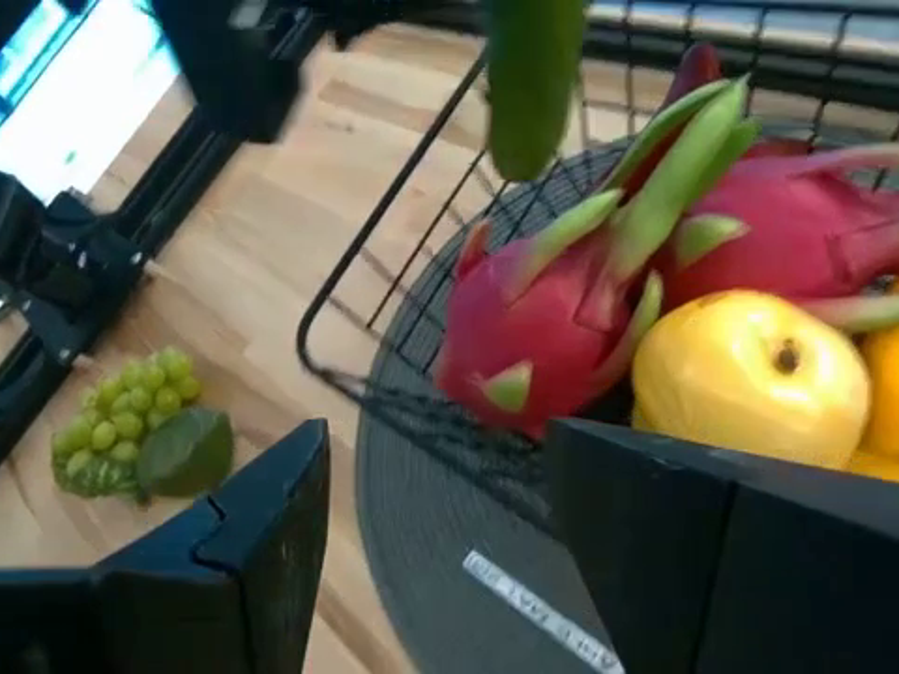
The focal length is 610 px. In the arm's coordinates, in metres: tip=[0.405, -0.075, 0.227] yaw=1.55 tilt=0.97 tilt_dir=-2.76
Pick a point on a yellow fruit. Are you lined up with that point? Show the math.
Yellow fruit: at (750, 377)
Going straight down, the gripper lands at: (649, 583)
Offset right in the picture: about 0.059 m
Offset up in the picture: about 0.052 m
Picture right, in the arm's axes = (cos(yaw), sin(yaw)) = (cos(1.55), sin(1.55)) = (0.021, 1.000)
Picture up, in the arm's axes = (-sin(yaw), cos(yaw)) = (-1.000, 0.021)
Move = offset right * picture right + offset up * picture up = 0.059 * (0.021, 1.000) + 0.052 * (-1.000, 0.021) = (-0.051, 0.060) m
Goal = tip + move = (0.405, -0.075) + (-0.051, 0.060) = (0.354, -0.015) m
Length of the move = sqrt((-0.051)^2 + 0.060^2) = 0.079 m
Lined up (within 0.02 m)? 0.079 >= 0.02, so no
